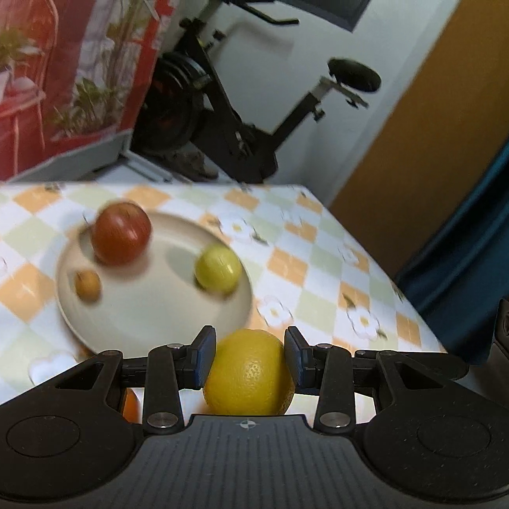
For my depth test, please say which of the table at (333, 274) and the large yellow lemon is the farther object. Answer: table
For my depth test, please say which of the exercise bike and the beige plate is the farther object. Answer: exercise bike
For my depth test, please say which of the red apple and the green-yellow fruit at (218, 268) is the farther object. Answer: green-yellow fruit
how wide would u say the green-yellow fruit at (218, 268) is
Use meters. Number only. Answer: 0.050
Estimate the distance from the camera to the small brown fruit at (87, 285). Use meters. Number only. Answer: 0.232
